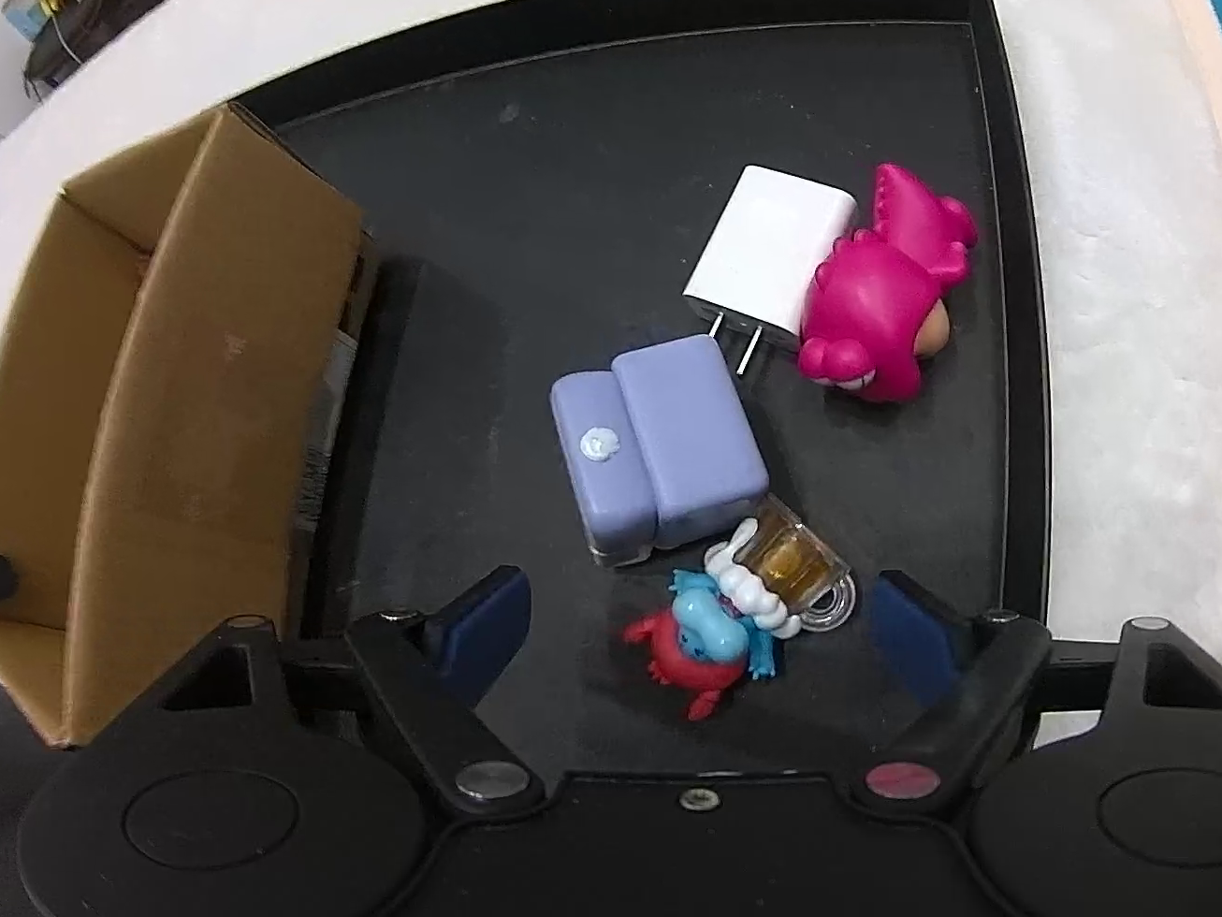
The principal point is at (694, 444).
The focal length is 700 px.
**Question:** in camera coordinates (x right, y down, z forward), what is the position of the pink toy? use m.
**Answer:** [0.047, -0.033, 0.172]

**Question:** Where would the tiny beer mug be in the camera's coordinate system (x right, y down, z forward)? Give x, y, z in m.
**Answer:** [0.024, 0.036, 0.173]

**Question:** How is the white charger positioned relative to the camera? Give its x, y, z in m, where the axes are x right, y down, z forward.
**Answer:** [0.023, -0.048, 0.199]

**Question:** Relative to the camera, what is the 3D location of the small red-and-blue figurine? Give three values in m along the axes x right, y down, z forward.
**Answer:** [0.002, 0.055, 0.173]

